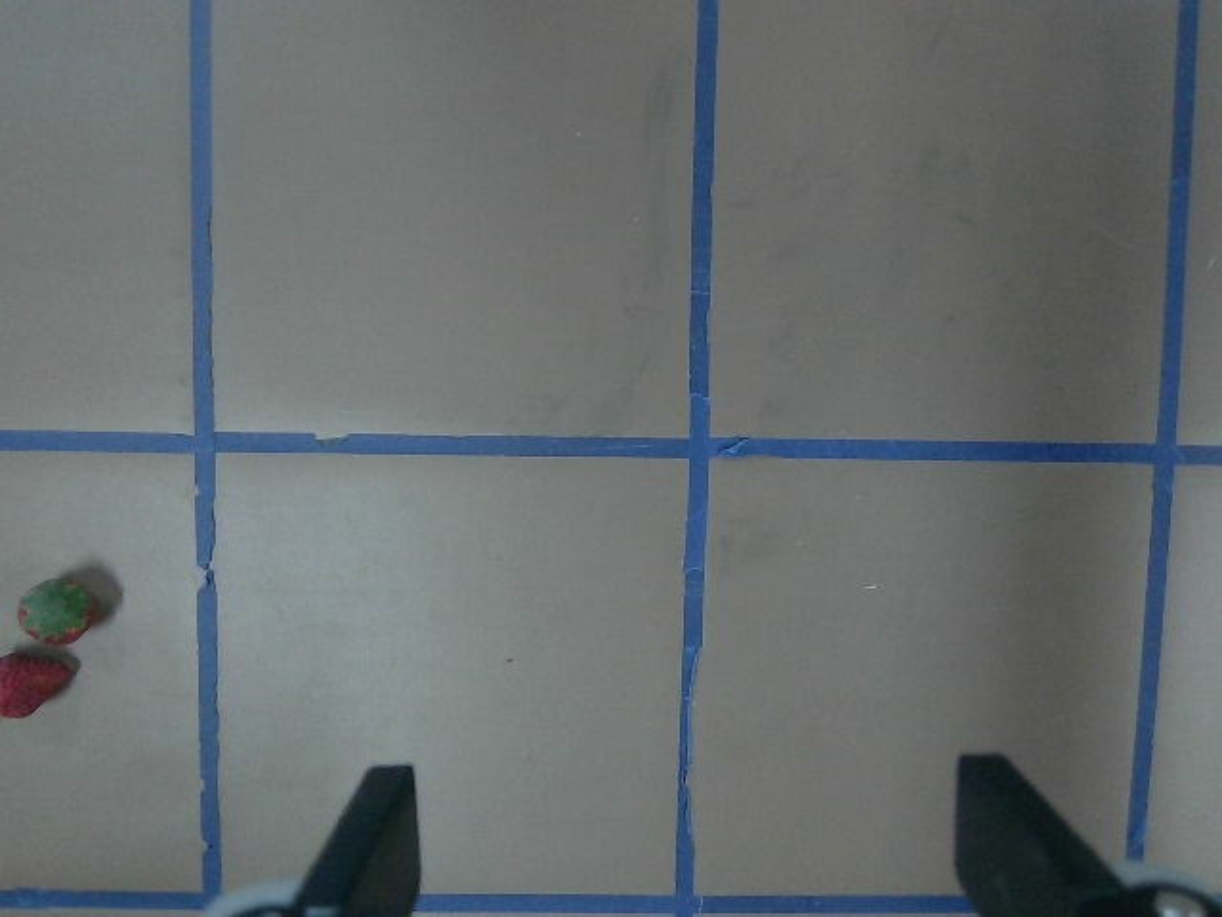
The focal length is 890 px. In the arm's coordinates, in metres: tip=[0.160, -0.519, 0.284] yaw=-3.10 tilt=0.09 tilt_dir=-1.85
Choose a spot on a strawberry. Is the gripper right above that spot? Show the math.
Strawberry: pixel (31, 679)
Spot straight below the gripper: (628, 567)
Gap right in the image ≈ -0.289 m
Gap up in the image ≈ -0.044 m
Image right, in the arm's axes = (cos(yaw), sin(yaw)) = (cos(-3.10), sin(-3.10)) = (-0.999, -0.042)
Image up, in the arm's axes = (-sin(yaw), cos(yaw)) = (0.042, -0.999)
Move = gap right × image right + gap up × image up = -0.289 × (-0.999, -0.042) + (-0.044) × (0.042, -0.999) = (0.287, 0.056) m
New position = tip + move = (0.160, -0.519) + (0.287, 0.056) = (0.447, -0.463) m
Distance to move = √(0.287² + 0.056²) = 0.292 m
Lined up (within 0.02 m)? 0.292 ≥ 0.02, so no
